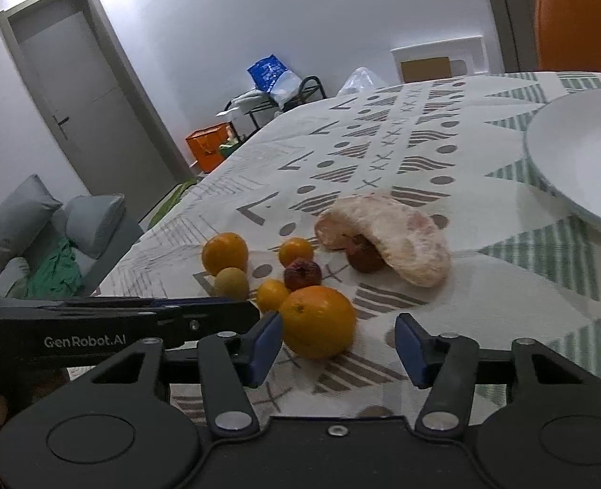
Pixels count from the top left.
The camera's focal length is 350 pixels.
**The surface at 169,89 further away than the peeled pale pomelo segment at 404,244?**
yep

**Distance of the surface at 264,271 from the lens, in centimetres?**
27.2 centimetres

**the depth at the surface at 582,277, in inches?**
5.7 inches

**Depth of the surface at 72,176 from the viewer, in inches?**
80.0 inches

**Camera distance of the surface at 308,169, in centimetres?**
36.1 centimetres

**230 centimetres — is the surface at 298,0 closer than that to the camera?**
yep

